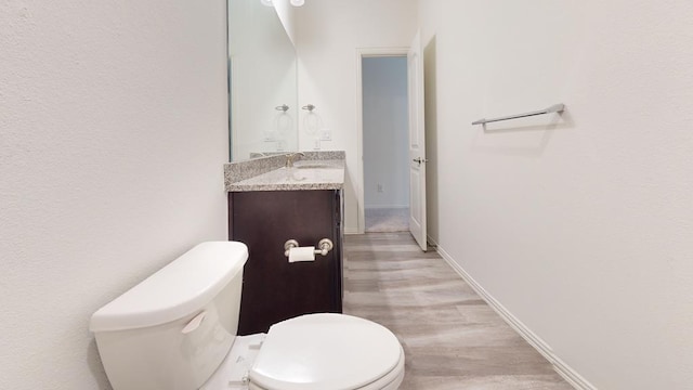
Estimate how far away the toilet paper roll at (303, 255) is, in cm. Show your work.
Edges: (287, 256), (315, 254)
Real span ≈ 10.8 cm
Span in the image = √((315 - 287)² + (256 - 254)²) = 28 px
Focal length ≈ 330 px
Depth = focal length × real span / span in the image = 330 × 10.8 / 28 = 127.3 cm
